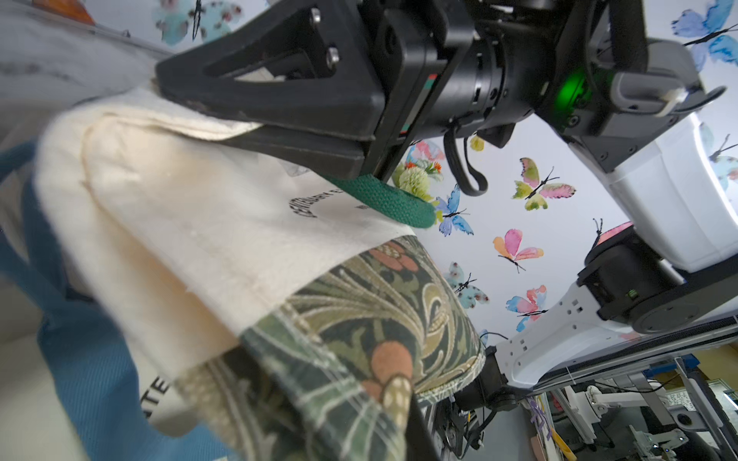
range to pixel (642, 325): 27.6cm.
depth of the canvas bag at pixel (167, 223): 6.8cm.
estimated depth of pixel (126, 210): 6.8cm.
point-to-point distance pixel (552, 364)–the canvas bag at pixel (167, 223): 48.0cm.
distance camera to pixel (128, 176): 7.3cm.
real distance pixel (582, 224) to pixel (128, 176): 80.8cm.
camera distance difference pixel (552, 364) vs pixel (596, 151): 22.4cm.
